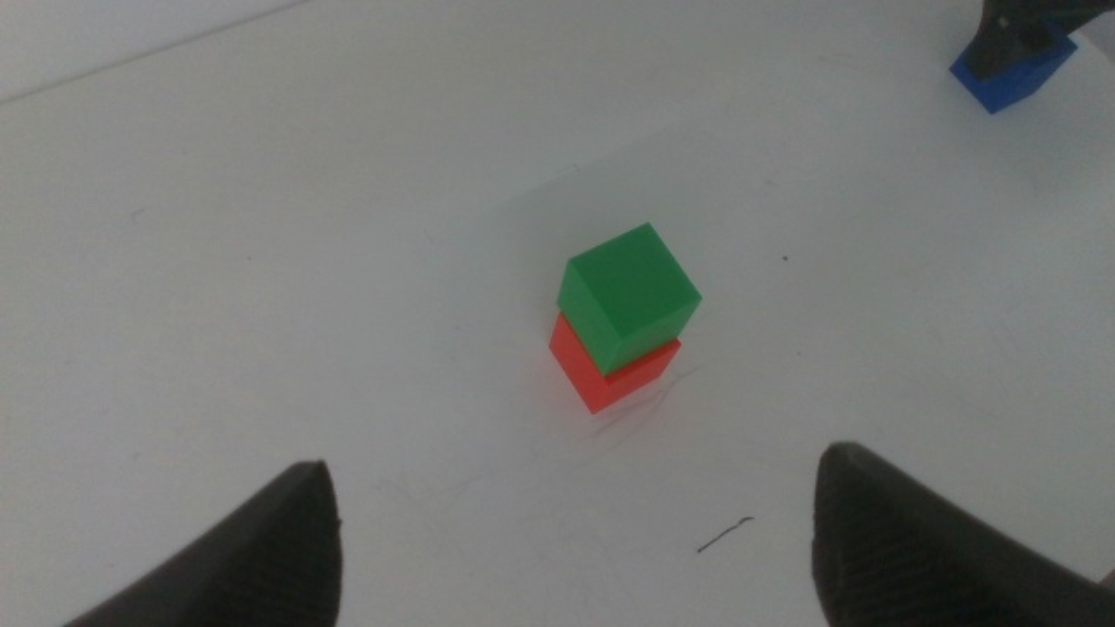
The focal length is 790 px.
From the viewpoint of this photo, the green cube is 38 centimetres away.
The green cube is roughly 6 centimetres across.
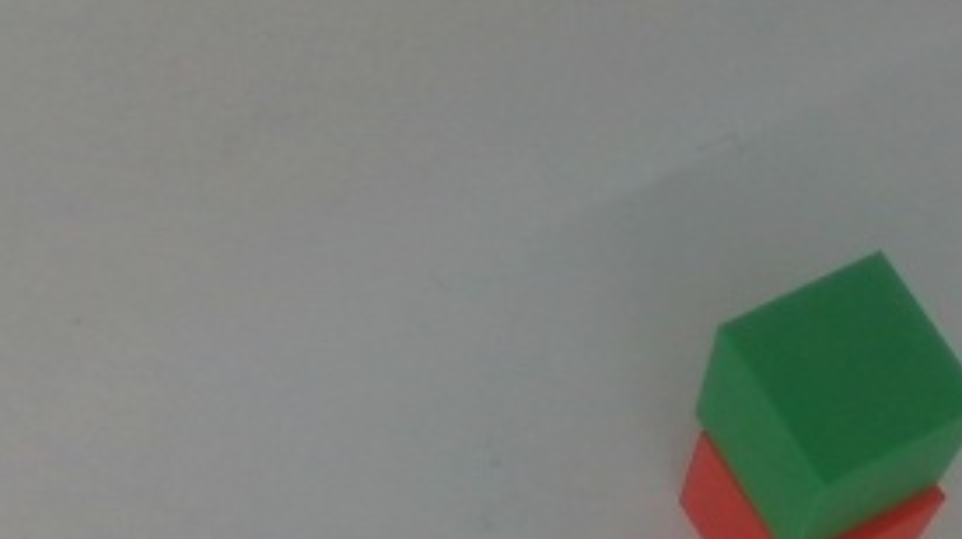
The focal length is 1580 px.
From the viewpoint of this photo, the green cube is 38 centimetres away.
